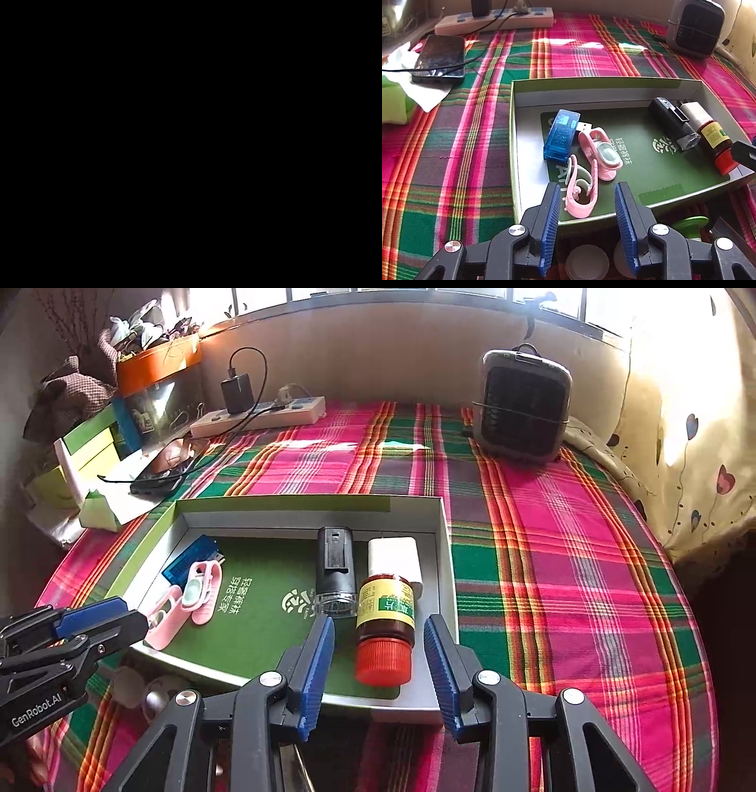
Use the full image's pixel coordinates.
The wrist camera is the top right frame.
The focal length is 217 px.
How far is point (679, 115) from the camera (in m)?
0.224
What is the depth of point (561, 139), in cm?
18.0
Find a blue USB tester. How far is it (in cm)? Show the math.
Pixel: (560, 135)
Endpoints: (548, 132), (573, 139)
Size in pixels = √((573 − 548)² + (139 − 132)²) = 26 px
Real size ≈ 2.2 cm
Depth = focal length × real size / size in pixels = 217 × 2.2 / 26 = 18.4 cm
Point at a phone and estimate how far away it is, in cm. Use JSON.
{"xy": [440, 59], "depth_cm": 24.4}
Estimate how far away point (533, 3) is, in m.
0.479
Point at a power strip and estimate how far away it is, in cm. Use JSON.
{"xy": [532, 21], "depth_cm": 37.7}
